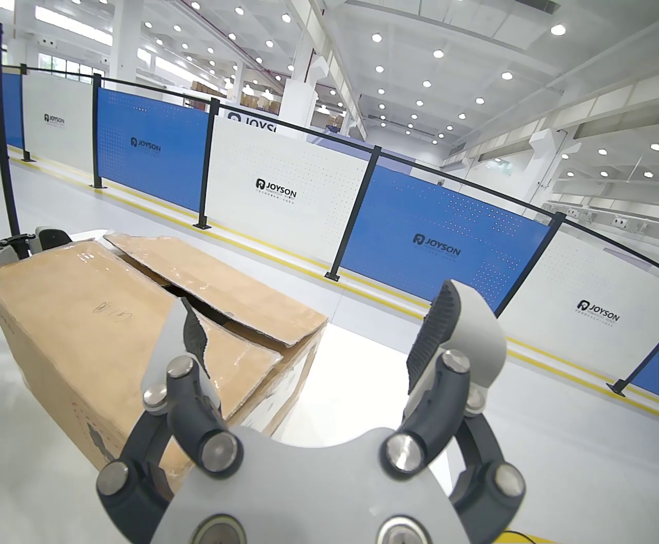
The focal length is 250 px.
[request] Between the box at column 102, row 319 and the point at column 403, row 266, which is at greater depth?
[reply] Comparing how far the box at column 102, row 319 and the point at column 403, row 266 are from the camera, the farther is the point at column 403, row 266.
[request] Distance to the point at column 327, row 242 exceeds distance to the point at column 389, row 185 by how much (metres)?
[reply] Subtracting the depth of the point at column 389, row 185 from that of the point at column 327, row 242 gives 0.33 meters.
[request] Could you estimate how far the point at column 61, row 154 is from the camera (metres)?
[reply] From where the picture was taken, the point at column 61, row 154 is about 2.53 meters away.
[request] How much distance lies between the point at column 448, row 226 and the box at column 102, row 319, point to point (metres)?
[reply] The distance of the point at column 448, row 226 from the box at column 102, row 319 is about 2.22 meters.
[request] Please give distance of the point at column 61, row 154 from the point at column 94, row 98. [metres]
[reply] The distance of the point at column 61, row 154 from the point at column 94, row 98 is about 0.83 meters.
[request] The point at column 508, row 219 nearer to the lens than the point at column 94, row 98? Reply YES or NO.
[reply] YES.
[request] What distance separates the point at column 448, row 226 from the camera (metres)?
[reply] From the lens, the point at column 448, row 226 is about 2.01 meters away.
